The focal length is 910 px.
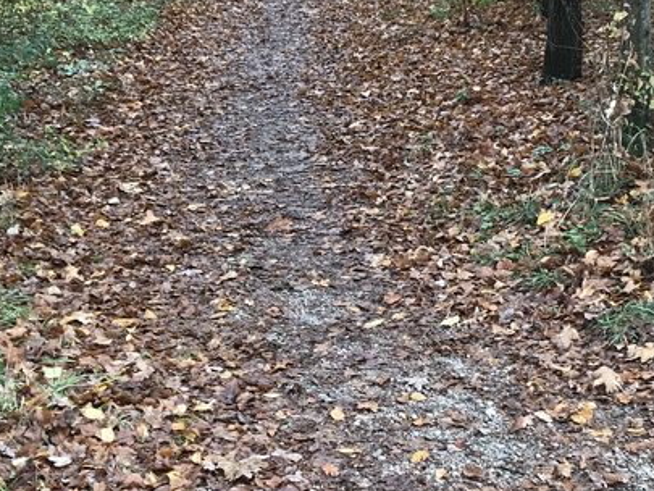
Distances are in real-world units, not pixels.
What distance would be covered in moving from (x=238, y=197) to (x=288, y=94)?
332 cm

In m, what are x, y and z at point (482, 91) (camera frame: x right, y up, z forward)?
(1.77, 1.76, 10.30)

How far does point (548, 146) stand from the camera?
27.5ft

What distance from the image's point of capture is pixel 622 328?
5.95 metres

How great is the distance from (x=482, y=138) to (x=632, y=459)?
4718 mm

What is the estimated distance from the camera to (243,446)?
5.22 meters

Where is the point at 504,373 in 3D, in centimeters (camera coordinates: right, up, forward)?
(115, -83, 585)

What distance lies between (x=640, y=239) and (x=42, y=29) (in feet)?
23.3

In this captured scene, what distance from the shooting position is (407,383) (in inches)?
229

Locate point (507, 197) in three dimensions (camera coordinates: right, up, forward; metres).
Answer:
(1.57, 0.41, 7.82)

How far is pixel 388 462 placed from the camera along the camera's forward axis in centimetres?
507

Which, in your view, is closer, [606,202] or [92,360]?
[92,360]

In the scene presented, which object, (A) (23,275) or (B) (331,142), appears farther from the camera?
(B) (331,142)

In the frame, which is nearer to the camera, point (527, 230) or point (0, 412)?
point (0, 412)

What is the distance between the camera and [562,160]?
26.2ft

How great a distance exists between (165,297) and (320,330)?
4.27ft

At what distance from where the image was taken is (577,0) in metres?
9.54

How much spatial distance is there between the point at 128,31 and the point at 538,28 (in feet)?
20.1

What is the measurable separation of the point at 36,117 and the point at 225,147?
2.20 metres

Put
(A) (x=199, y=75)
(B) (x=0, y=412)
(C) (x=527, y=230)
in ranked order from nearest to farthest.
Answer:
(B) (x=0, y=412), (C) (x=527, y=230), (A) (x=199, y=75)

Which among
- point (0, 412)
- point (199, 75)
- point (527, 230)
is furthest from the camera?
point (199, 75)

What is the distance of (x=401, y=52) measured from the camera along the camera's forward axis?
12625 millimetres

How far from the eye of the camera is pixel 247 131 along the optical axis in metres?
10.5
